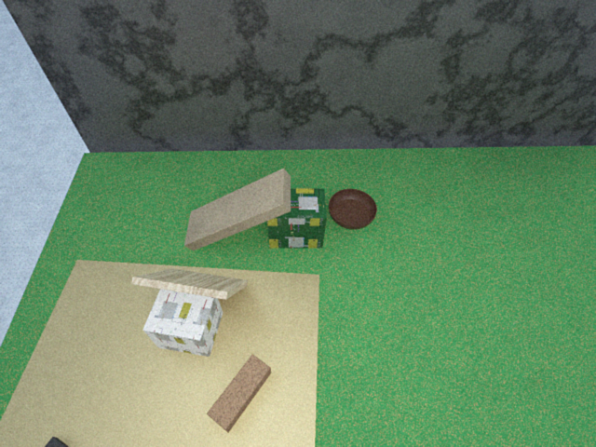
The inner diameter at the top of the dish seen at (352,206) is 0.08 metres.
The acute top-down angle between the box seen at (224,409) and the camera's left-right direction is 55 deg.
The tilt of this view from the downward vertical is 36 deg.
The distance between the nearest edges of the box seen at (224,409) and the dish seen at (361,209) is 0.26 metres.
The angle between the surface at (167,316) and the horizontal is 0 deg.
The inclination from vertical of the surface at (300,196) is 90 deg.
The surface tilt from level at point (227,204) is 33 deg.
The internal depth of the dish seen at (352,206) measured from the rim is 0.02 metres.
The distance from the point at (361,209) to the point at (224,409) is 0.40 metres.
